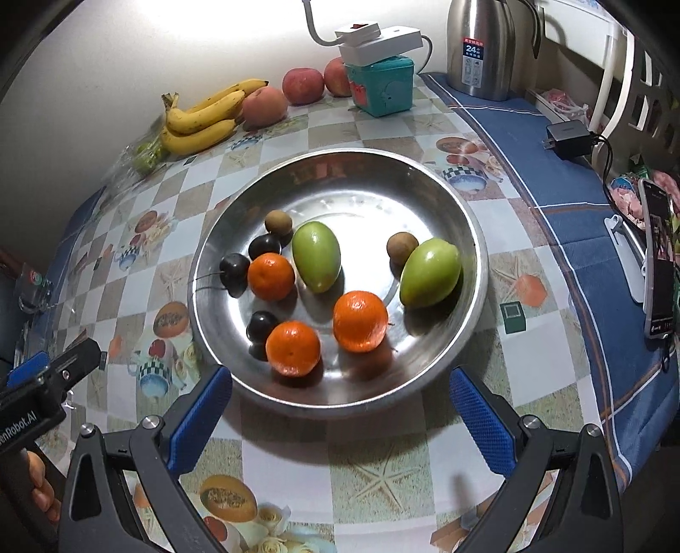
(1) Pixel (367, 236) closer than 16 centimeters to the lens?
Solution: no
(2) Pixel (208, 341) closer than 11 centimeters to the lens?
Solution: no
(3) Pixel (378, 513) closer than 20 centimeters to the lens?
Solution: yes
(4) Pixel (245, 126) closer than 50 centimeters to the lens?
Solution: yes
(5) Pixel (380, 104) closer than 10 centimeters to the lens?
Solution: no
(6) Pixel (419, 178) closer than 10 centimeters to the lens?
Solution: no
